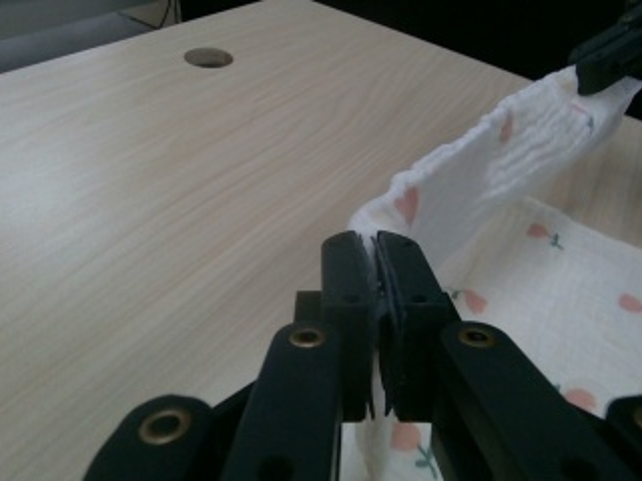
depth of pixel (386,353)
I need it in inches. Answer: 3.4
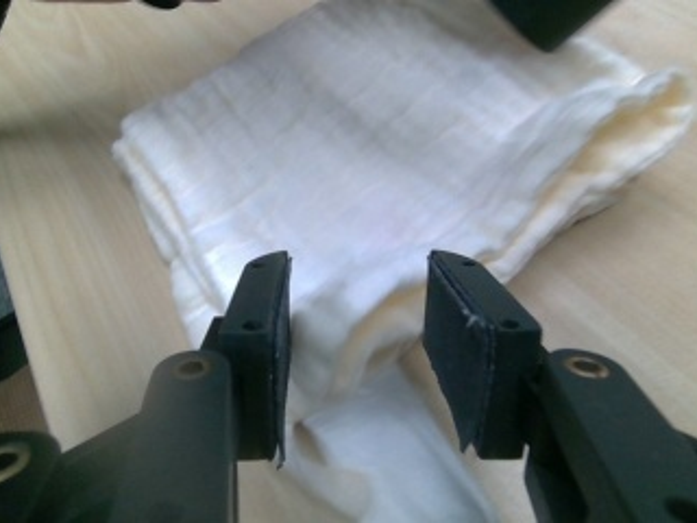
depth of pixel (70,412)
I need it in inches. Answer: 5.4
